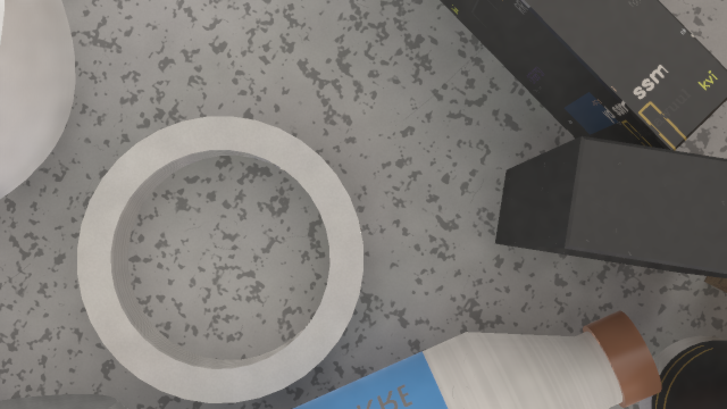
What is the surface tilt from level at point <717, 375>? 90 degrees
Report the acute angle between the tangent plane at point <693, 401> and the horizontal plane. 90 degrees
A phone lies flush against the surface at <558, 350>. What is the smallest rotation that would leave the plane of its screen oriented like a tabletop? 56 degrees
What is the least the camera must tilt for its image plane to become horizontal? 2 degrees
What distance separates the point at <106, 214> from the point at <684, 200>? 194 millimetres
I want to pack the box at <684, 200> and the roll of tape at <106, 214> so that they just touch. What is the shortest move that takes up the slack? 49 millimetres
